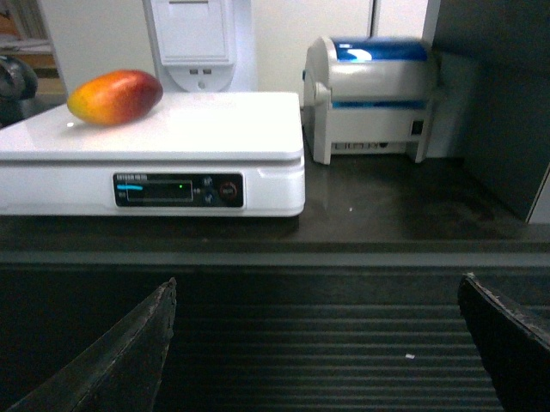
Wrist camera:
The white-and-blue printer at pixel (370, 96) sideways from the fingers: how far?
4.2 inches to the right
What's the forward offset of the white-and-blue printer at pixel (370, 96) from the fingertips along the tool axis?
~16.5 inches
